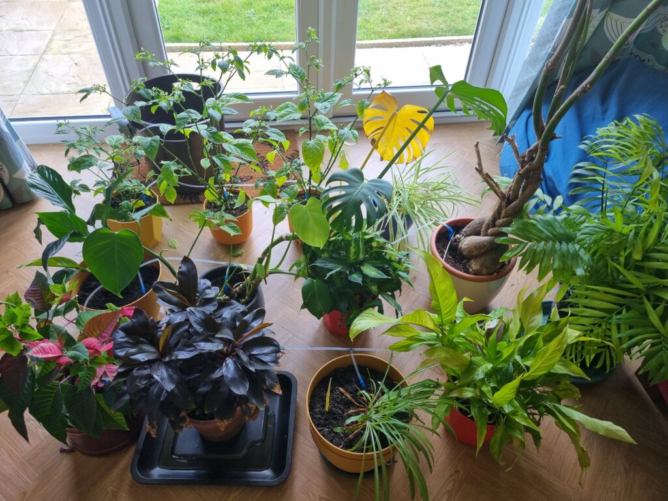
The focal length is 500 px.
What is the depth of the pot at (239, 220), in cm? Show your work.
Edge pixels: (231, 188), (231, 246)
True span ≈ 20.5 cm
Span in the image = 246 − 188 = 58 px
Distance from the camera = focal length × true span / span in the image = 500 × 20.5 / 58 = 176.7 cm
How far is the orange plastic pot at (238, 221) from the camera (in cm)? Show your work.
Edge pixels: (231, 188), (231, 246)
True span ≈ 20.5 cm
Span in the image = 246 − 188 = 58 px
Distance from the camera = focal length × true span / span in the image = 500 × 20.5 / 58 = 176.7 cm
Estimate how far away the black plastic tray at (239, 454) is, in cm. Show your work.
Edge pixels: (138, 439), (294, 438)
True span ≈ 40.8 cm
Span in the image = √((294 − 138)² + (439 − 438)²) = 156 px
Distance from the camera = focal length × true span / span in the image = 500 × 40.8 / 156 = 130.8 cm
